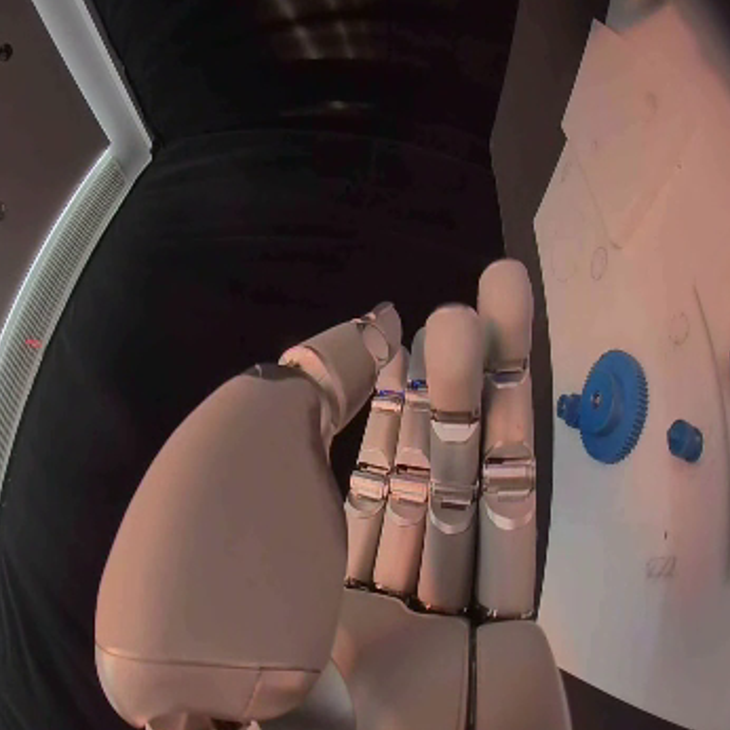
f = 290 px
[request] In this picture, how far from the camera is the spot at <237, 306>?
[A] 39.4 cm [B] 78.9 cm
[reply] B
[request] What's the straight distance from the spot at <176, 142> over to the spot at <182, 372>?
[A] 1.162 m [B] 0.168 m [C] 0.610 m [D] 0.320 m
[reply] A
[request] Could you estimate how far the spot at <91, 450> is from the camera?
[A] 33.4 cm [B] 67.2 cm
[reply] B
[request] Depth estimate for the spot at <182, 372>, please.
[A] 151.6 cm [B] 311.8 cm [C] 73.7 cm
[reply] C
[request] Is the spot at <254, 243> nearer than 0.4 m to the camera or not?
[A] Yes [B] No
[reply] B
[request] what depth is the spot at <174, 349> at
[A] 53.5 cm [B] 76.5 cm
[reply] B
